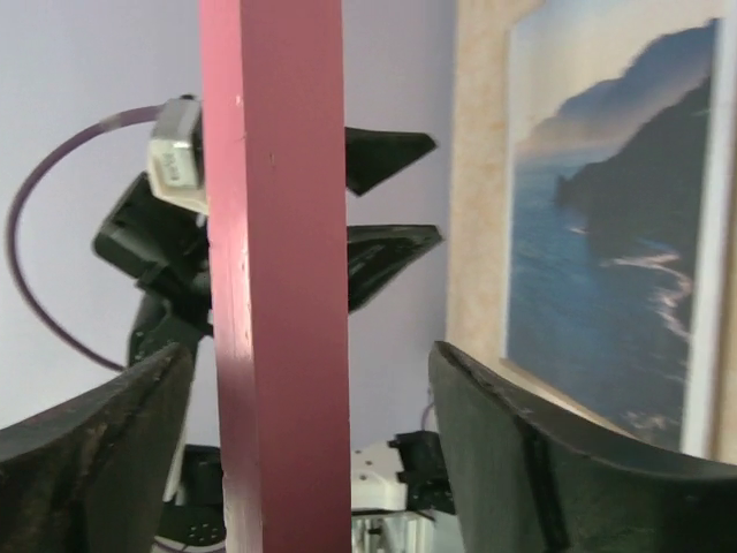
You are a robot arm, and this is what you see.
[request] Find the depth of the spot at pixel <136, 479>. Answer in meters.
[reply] 0.097 meters
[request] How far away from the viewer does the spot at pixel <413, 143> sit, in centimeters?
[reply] 35.7 centimeters
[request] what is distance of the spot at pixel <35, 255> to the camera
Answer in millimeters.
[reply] 741 millimeters
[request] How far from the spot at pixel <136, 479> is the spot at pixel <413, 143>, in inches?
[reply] 12.0 inches
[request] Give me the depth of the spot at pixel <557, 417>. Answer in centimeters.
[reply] 9.3 centimeters
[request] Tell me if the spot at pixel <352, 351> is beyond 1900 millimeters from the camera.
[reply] nope
